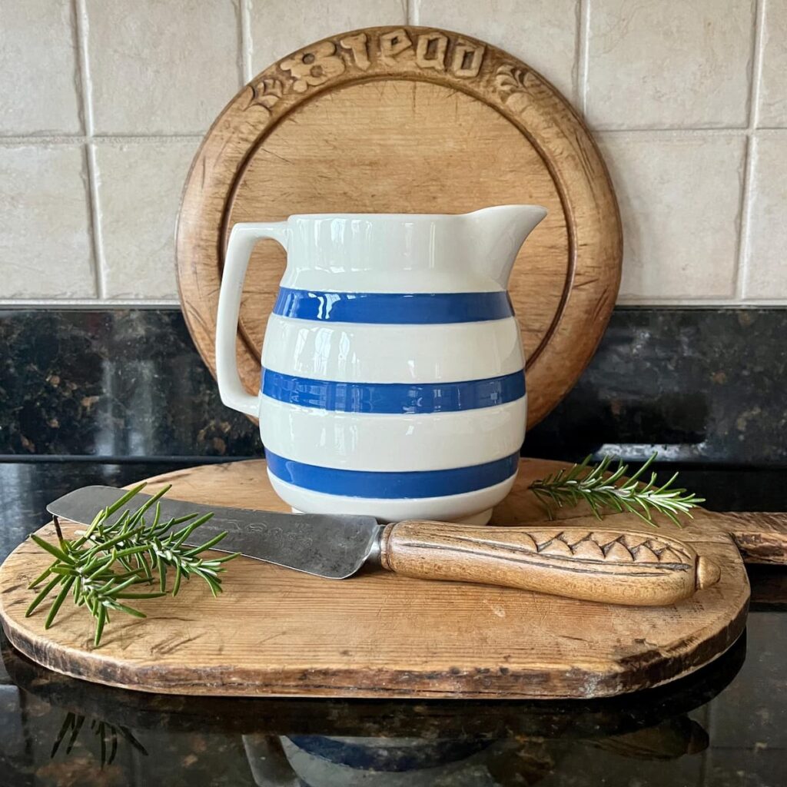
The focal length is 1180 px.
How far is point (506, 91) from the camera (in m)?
0.739
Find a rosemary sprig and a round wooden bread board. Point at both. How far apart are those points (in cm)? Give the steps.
Rosemary sprig: at (124, 561), depth ≈ 57.4 cm
Round wooden bread board: at (406, 165), depth ≈ 75.0 cm
Offset in the image plane ≈ 26.7 cm
Depth offset = 75.0 - 57.4 = 17.6 cm
Total distance = √(offset in the image plane² + depth offset²) = √(26.7² + 17.6²) = 32.0 cm
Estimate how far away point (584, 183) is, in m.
0.742
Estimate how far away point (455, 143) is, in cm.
74.5
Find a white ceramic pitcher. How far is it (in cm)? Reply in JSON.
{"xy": [386, 360], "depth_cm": 58.3}
